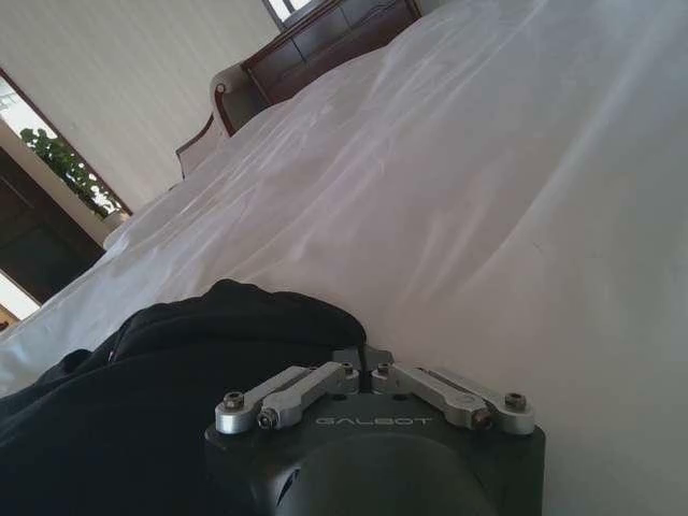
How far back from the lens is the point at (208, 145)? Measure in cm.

355.5 cm

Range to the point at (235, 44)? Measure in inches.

125.5 in

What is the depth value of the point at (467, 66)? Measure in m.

0.453 m

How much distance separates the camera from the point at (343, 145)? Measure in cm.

48.1 cm

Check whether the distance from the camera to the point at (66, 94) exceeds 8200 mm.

no

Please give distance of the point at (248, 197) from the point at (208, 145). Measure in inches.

131.5 in

